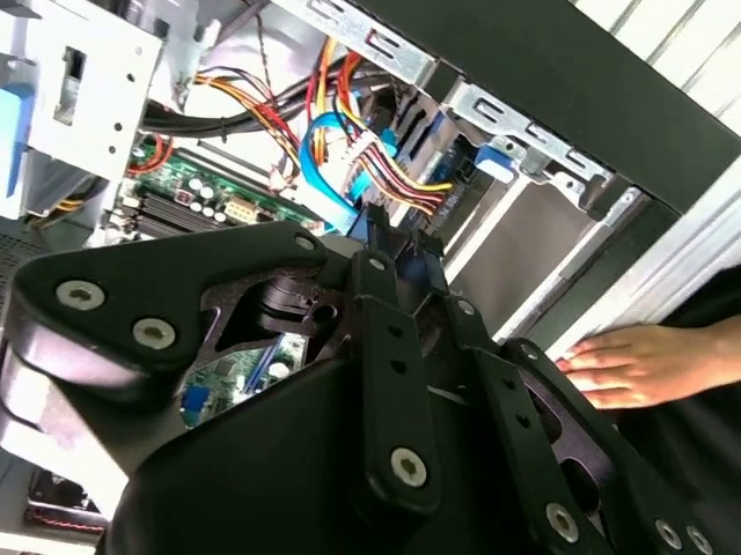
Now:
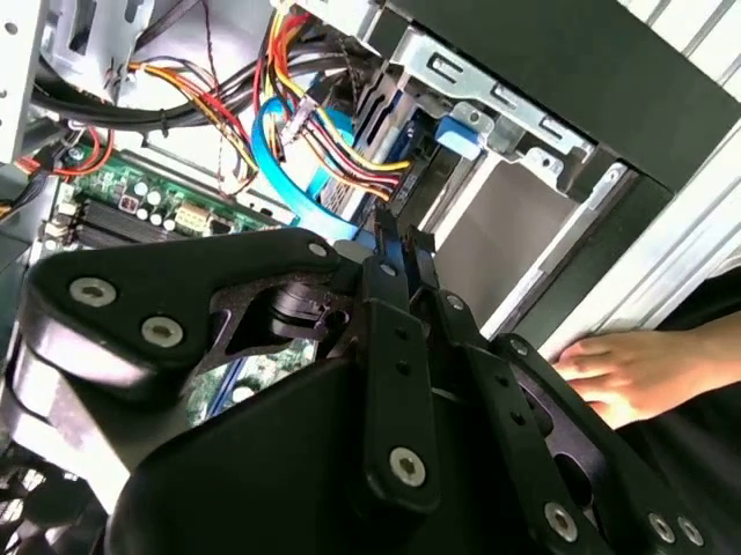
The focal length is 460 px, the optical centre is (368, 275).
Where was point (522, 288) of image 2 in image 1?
[543, 290]
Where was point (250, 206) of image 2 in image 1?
[292, 200]
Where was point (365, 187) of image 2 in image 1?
[410, 203]
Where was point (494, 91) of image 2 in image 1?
[529, 129]
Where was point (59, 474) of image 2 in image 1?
hidden
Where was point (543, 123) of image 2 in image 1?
[569, 154]
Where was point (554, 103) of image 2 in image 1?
[579, 139]
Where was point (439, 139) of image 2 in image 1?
[478, 165]
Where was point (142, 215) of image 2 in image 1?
[196, 208]
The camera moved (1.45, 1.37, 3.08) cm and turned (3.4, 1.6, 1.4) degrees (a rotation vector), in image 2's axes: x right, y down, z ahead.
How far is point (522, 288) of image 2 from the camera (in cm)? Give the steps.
Match in image 1: (543, 290)
Lens distortion: small
Without the rotation = (543, 290) rotated by (-3.4, -1.6, -1.4) degrees = (530, 313)
Parallax in y = 313 − 288 = 25 px
Pixels from centre = 313 − 275 = 38 px
Depth = (focal length × move down − pixels from centre × move ahead) / parallax = (460 × 1.37 − 38 × 3.08) / 25 = (630.2 − 117.04) / 25 = 513.16 / 25 = 20.5 cm
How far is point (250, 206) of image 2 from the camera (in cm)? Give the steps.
Match in image 1: (292, 200)
Lens distortion: small
Without the rotation = (292, 200) rotated by (-3.4, -1.6, -1.4) degrees = (278, 230)
Parallax in x = 278 − 250 = 28 px
Pixels from centre = 278 − 368 = -90 px
Depth = (focal length × move right − pixels from centre × move ahead) / parallax = (460 × 1.45 − (-90) × 3.08) / 28 = (667 − (-277.2)) / 28 = 944.2 / 28 = 33.7 cm
